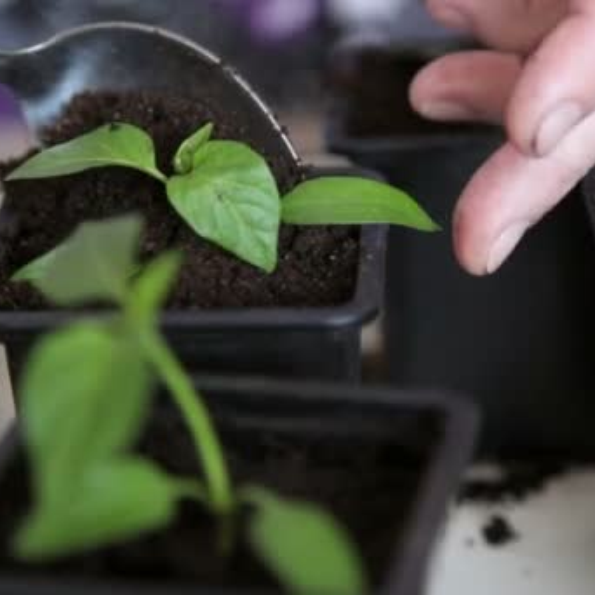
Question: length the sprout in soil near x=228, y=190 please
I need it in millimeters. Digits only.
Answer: 74

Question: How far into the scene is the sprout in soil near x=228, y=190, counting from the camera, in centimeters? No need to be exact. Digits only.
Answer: 35

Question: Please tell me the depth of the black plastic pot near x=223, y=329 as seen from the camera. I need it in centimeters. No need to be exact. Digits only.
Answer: 34

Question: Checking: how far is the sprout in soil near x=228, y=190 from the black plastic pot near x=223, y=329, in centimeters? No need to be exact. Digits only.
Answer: 3

